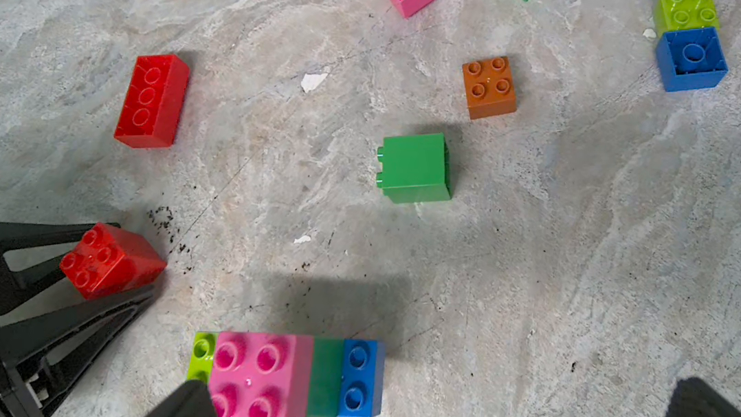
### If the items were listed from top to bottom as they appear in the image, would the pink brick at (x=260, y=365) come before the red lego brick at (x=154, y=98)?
no

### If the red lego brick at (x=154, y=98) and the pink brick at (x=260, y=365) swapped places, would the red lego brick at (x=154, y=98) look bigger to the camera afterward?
yes

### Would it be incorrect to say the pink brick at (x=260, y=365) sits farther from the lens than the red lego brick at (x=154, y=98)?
yes

